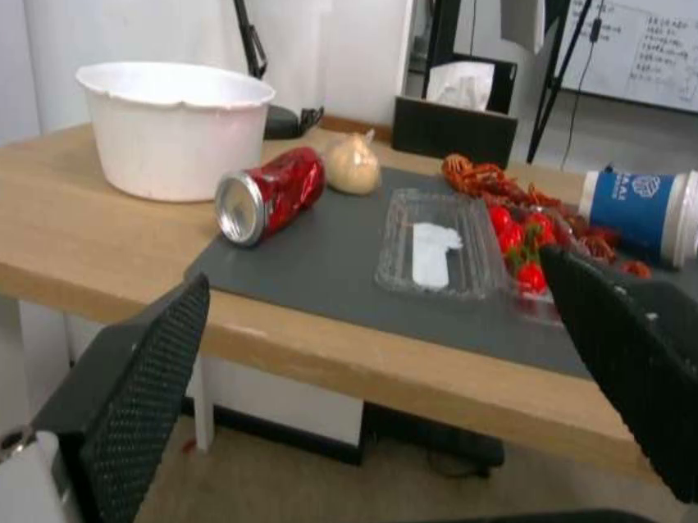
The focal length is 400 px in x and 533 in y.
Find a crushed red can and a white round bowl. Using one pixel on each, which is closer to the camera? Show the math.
Crushed red can: at (261, 198), depth ≈ 37.0 cm
White round bowl: at (175, 127), depth ≈ 41.4 cm
Compare the depths: 37.0 < 41.4
Closer to the camera: crushed red can
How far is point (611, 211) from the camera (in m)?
0.507
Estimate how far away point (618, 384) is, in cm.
9.0
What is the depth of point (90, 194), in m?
0.454
